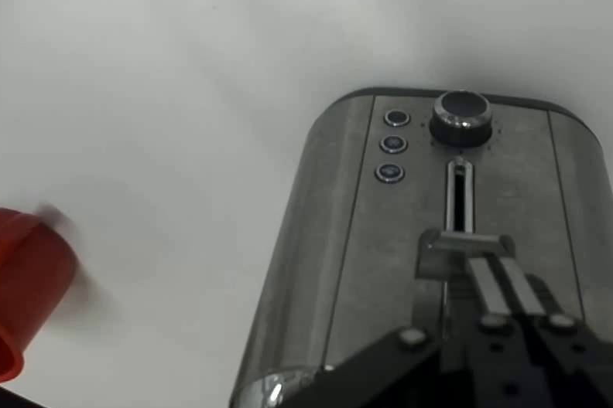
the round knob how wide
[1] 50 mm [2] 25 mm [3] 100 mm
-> [2] 25 mm
